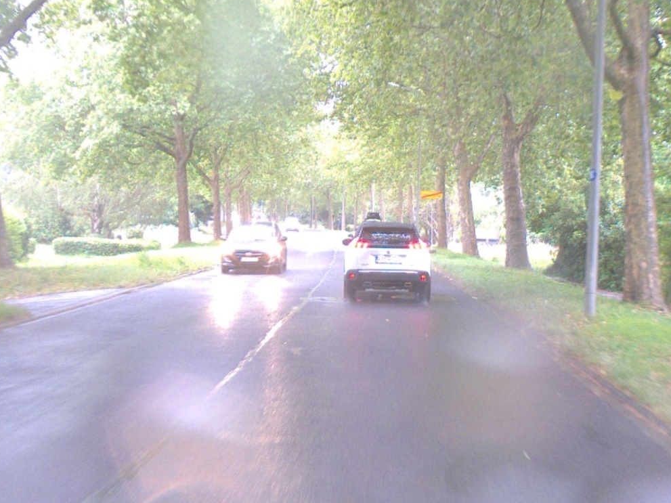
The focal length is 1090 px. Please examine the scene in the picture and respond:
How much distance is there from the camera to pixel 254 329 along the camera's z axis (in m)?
16.2

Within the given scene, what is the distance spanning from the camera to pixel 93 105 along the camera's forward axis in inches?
1956

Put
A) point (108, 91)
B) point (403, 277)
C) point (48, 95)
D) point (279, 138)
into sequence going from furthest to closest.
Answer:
1. point (279, 138)
2. point (48, 95)
3. point (108, 91)
4. point (403, 277)

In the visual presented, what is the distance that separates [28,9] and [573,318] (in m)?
17.2

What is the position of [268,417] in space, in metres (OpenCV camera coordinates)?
(-0.53, 1.26, 8.84)

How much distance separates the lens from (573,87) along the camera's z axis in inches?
1116

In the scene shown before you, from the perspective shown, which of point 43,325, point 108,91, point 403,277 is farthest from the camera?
point 108,91

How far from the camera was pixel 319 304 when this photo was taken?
21192 mm

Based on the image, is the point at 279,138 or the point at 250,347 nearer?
the point at 250,347

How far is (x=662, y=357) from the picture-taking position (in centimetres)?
1176

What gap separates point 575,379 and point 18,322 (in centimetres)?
898

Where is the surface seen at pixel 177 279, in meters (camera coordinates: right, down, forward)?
(-4.07, 0.68, 28.68)

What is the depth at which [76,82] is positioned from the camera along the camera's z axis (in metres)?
50.9

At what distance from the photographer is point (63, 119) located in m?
54.4

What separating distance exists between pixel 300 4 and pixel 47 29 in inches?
314

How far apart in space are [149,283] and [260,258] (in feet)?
24.6

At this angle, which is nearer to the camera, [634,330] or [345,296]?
[634,330]

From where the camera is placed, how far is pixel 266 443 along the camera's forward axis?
7.72 metres

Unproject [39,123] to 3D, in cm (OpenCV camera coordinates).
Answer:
(-1343, -556, 5090)

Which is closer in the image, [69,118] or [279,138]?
[69,118]

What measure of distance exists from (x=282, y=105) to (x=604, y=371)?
46.6 meters

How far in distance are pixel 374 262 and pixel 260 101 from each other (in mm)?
39954

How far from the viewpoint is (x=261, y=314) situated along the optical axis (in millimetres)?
18168
